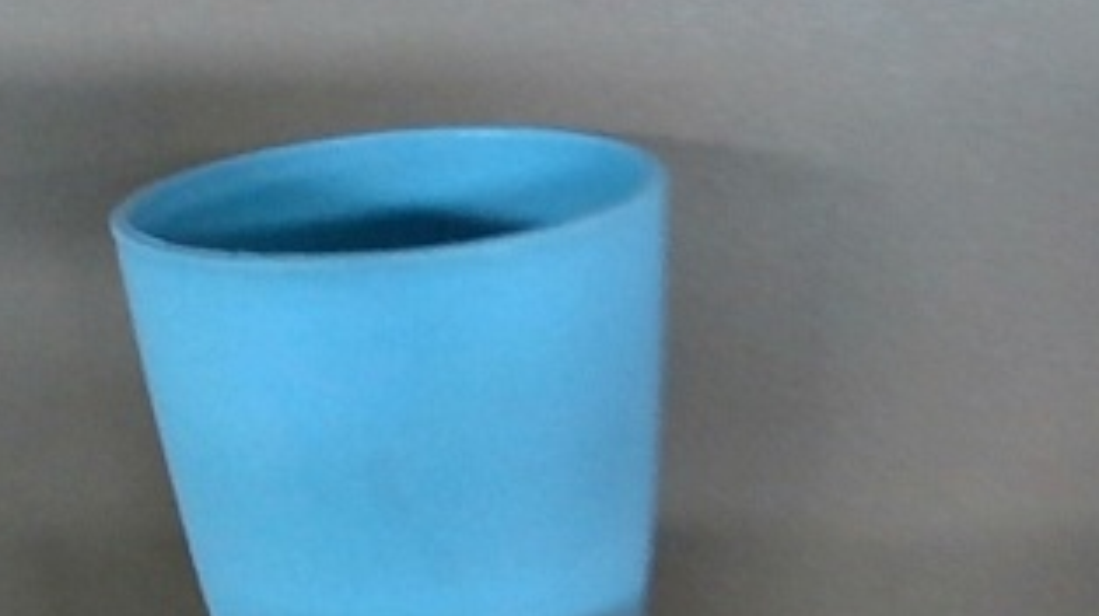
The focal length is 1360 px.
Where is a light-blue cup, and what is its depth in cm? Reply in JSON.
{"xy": [400, 330], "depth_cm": 17.0}
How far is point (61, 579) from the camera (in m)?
0.26
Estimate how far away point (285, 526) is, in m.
0.18
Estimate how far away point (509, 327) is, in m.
0.17
